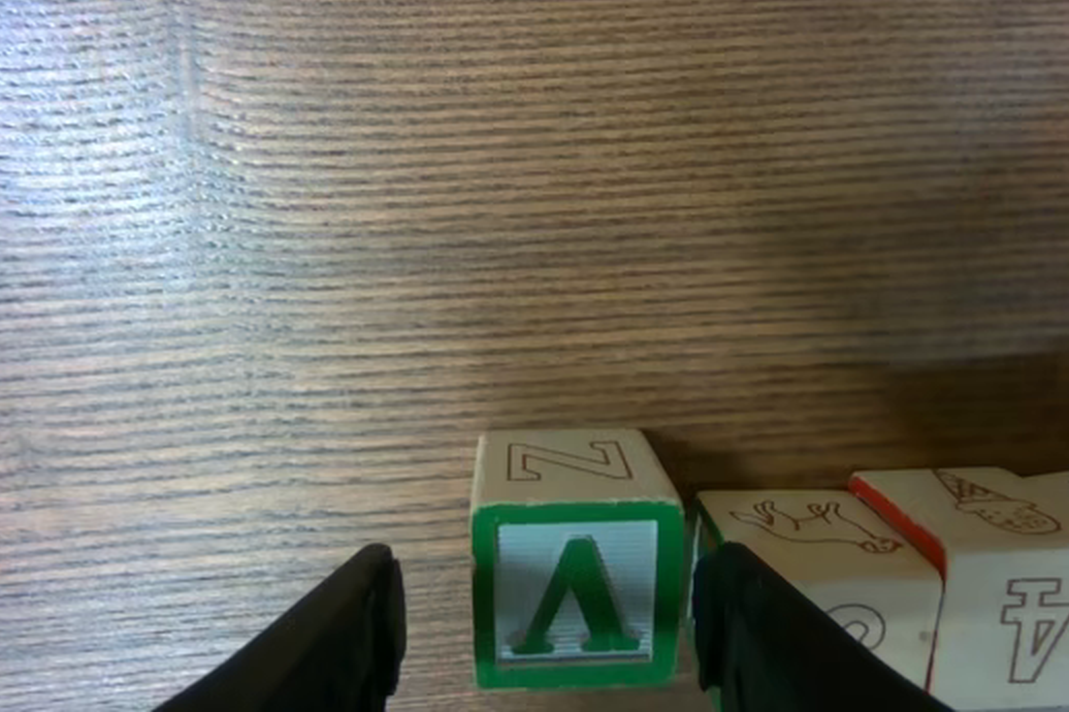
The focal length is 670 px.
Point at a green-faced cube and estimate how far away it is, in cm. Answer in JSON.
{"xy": [574, 498], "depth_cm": 9.1}
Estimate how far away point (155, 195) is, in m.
0.108
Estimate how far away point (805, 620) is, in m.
0.070
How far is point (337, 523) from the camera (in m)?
0.122
